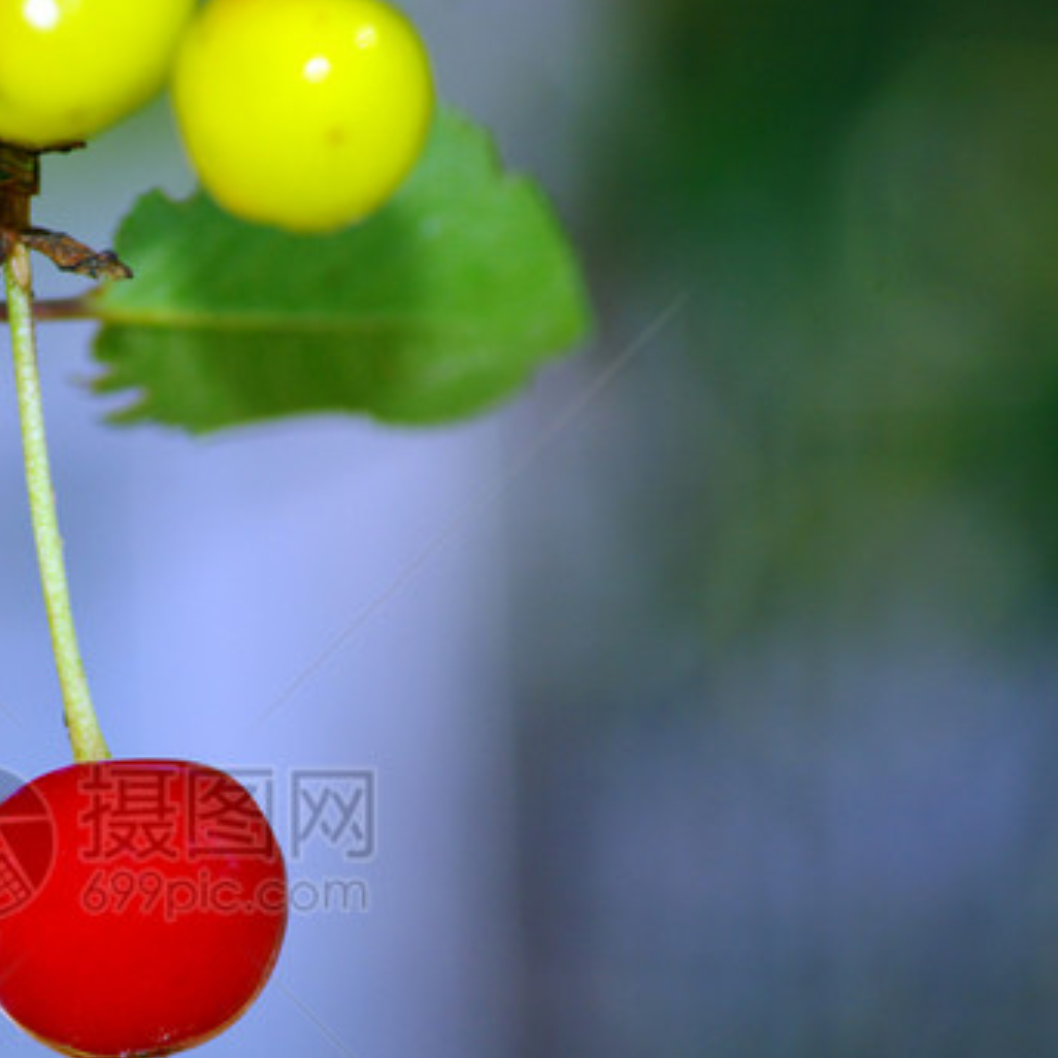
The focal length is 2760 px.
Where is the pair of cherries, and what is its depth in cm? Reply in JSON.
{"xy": [29, 877], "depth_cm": 15.2}
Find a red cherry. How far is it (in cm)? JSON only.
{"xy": [125, 907], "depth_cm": 15.0}
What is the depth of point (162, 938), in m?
0.151
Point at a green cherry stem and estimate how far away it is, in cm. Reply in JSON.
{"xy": [47, 515], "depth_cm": 15.1}
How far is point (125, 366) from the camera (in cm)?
21.1
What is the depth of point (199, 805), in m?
0.150
